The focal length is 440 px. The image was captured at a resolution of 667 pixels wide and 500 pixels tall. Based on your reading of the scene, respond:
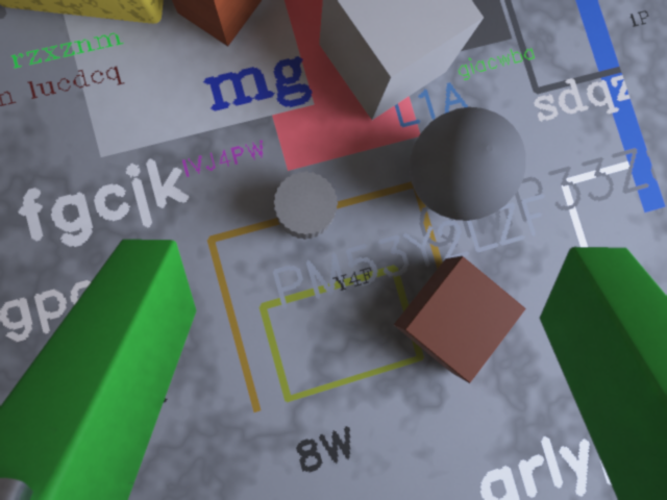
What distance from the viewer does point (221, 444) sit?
0.537 feet

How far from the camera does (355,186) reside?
6.88 inches

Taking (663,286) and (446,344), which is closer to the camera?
(446,344)

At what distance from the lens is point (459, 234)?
177 mm

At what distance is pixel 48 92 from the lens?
16.8 cm

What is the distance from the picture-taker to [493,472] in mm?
171

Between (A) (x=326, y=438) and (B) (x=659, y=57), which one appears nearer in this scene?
(A) (x=326, y=438)

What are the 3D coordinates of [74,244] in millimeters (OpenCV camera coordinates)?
(-96, -2, 165)

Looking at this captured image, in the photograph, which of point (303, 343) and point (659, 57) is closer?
point (303, 343)

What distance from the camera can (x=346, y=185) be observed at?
175 millimetres

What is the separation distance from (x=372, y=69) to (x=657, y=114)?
0.129 m

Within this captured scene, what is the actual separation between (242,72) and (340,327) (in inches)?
4.22

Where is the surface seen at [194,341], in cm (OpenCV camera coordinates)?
(-5.2, 3.4, 16.6)

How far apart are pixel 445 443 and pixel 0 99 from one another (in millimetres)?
213

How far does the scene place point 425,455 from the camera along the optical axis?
169mm

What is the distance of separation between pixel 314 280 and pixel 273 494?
0.263ft

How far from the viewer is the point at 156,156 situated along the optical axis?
0.557 feet
